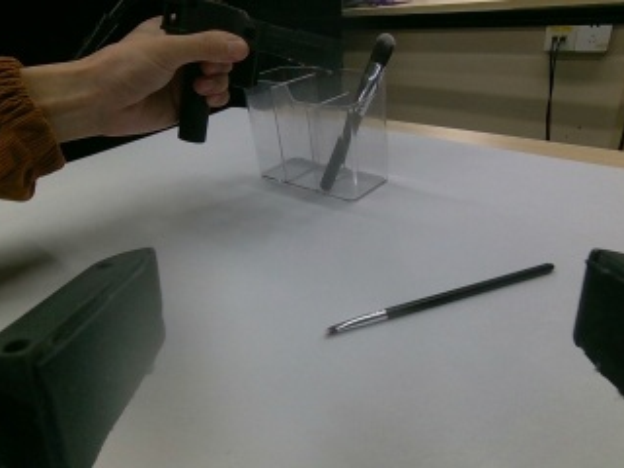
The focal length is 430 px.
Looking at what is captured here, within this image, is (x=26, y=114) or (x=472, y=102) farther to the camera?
(x=472, y=102)

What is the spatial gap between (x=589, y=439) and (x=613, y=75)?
1.42m

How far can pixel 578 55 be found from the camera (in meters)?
1.24

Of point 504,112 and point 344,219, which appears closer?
point 344,219

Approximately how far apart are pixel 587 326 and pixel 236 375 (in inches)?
6.96

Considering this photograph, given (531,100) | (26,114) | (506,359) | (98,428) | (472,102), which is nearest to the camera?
(98,428)

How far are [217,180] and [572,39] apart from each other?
126.9cm

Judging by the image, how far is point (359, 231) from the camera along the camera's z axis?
334mm

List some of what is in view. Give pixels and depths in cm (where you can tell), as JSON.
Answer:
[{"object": "clear holder", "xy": [320, 137]}, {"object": "thin brush", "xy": [441, 297], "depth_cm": 25.1}]

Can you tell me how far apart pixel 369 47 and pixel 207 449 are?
1.72 meters

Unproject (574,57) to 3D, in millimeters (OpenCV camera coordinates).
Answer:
(802, -540, 1252)

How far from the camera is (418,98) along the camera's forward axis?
163.2cm

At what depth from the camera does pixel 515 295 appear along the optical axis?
24.8 cm

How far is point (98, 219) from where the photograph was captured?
0.41m

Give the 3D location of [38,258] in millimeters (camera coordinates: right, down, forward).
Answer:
(-226, 20, 358)

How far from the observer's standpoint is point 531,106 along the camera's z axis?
138.9 centimetres

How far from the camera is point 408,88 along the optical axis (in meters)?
1.64

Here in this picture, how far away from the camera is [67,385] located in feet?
0.19
